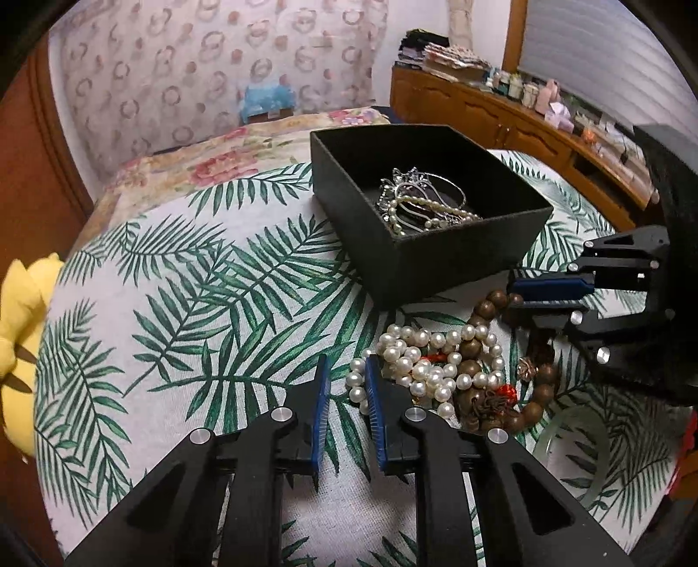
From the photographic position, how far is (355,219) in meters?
0.14

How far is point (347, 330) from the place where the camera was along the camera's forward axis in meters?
0.14

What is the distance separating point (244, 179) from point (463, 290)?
217mm

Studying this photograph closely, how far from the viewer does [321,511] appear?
0.298 ft

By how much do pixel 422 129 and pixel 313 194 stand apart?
11.1 cm

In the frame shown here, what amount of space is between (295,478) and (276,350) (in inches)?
2.61

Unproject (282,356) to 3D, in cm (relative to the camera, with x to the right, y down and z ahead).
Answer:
(-3.4, 3.1, 13.4)

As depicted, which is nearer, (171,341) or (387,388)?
(387,388)

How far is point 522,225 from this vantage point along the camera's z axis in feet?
0.43

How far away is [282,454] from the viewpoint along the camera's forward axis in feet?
0.21

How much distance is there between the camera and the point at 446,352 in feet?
0.43

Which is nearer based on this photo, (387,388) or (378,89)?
(387,388)

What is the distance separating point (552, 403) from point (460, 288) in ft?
0.32

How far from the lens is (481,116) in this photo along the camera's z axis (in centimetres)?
109.6

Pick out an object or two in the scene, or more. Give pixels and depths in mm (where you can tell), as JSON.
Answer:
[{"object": "bench", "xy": [153, 349], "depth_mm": 130}, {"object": "yellow plush toy", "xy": [18, 349]}, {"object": "pearl necklace", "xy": [436, 367]}, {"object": "black box", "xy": [436, 271], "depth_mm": 135}, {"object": "pale green bangle", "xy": [576, 449]}]

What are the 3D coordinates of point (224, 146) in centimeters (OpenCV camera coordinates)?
(-53.3, -64.6, 93.0)

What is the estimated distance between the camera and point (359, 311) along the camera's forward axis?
151 mm

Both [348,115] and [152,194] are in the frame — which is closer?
[152,194]
